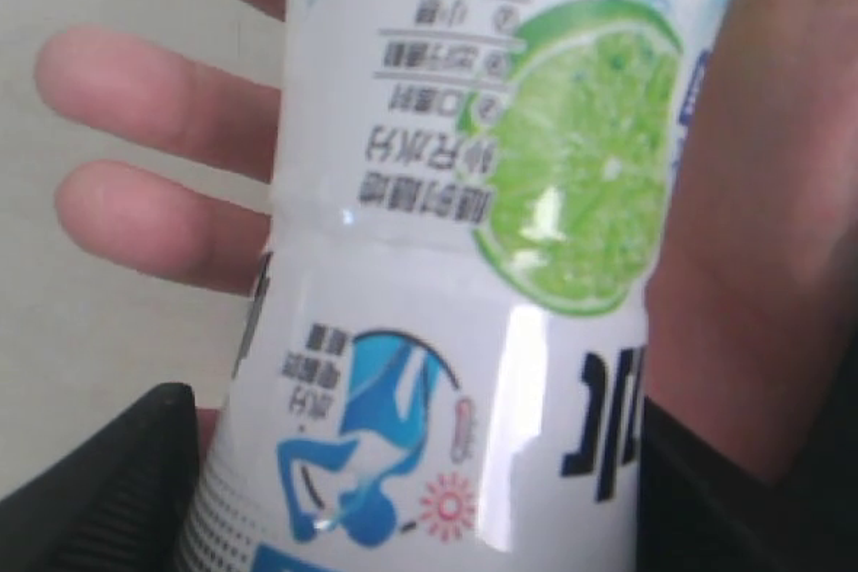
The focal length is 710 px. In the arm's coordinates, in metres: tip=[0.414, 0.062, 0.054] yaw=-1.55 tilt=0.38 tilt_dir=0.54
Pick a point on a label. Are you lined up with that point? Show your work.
Label: at (466, 283)
Where the gripper would land: (437, 349)
Offset right in the image ≈ 0.016 m
Offset up in the image ≈ 0.029 m
Image right, in the arm's axes = (cos(yaw), sin(yaw)) = (cos(-1.55), sin(-1.55)) = (0.021, -1.000)
Image up, in the arm's axes = (-sin(yaw), cos(yaw)) = (1.000, 0.021)
Move = offset right · image right + offset up · image up = 0.016 · (0.021, -1.000) + 0.029 · (1.000, 0.021) = (0.029, -0.015) m
New position = tip + move = (0.414, 0.062) + (0.029, -0.015) = (0.443, 0.047) m
Length of the move = √(0.029² + (-0.015)²) = 0.033 m
Lined up (within 0.02 m)? 0.033 ≥ 0.02, so no
